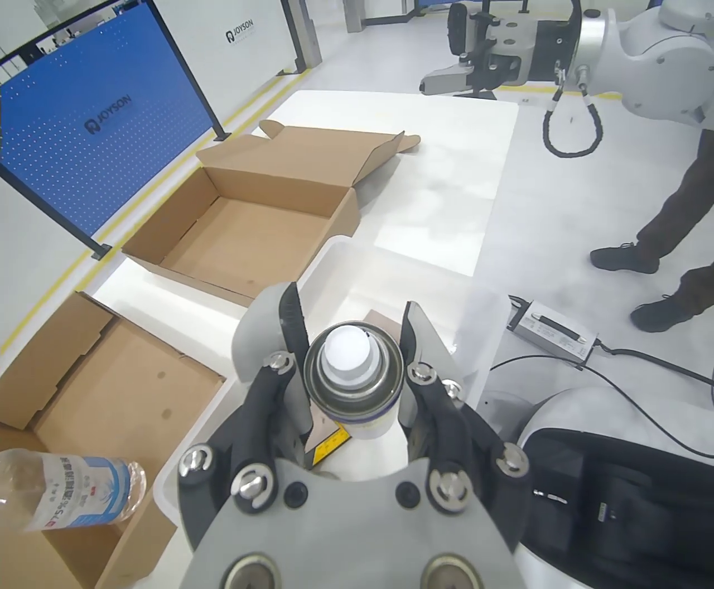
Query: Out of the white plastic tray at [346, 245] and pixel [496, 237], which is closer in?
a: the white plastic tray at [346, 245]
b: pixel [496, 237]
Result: a
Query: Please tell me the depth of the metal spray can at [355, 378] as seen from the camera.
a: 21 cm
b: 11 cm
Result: b
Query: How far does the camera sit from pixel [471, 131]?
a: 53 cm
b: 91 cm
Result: a
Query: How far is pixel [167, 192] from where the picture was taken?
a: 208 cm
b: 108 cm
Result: a
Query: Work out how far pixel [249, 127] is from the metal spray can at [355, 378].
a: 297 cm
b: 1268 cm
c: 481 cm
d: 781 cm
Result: a
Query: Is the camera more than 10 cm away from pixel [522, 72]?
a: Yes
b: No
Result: a
